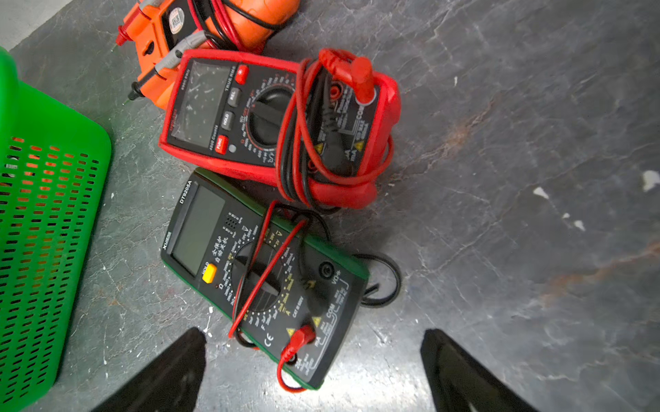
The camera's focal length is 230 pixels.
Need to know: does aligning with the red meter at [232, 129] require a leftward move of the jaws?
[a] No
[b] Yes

[b] Yes

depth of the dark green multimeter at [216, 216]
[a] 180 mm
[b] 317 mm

[a] 180 mm

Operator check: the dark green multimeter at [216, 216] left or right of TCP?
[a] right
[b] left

[b] left

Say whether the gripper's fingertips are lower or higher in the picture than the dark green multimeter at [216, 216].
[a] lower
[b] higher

[a] lower

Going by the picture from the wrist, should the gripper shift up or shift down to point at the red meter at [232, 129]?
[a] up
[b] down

[a] up

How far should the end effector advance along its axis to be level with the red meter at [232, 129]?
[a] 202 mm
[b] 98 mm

[b] 98 mm

